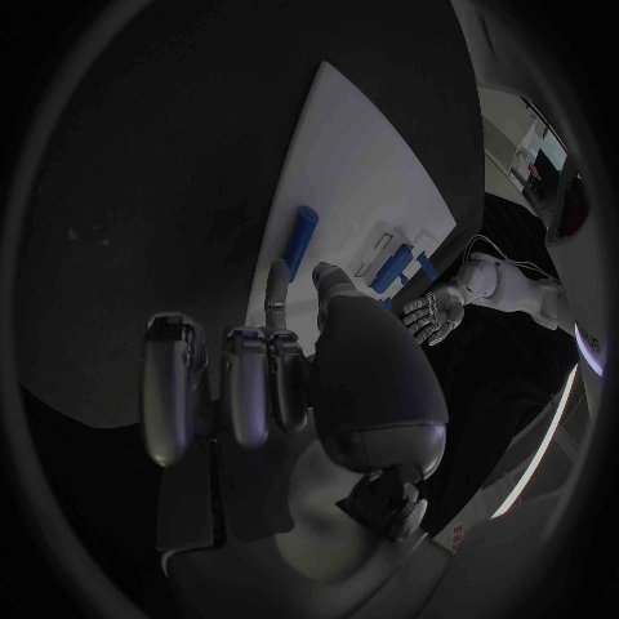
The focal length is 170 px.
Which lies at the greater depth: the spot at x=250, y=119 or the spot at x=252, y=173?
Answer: the spot at x=252, y=173
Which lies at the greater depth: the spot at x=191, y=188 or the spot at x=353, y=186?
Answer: the spot at x=353, y=186
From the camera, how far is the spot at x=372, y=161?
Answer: 0.102 m
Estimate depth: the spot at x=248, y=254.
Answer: 0.123 m
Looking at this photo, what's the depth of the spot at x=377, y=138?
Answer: 0.089 m
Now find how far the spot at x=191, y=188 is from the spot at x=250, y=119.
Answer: 0.042 m
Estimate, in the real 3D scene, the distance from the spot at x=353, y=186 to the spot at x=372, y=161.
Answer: 0.020 m
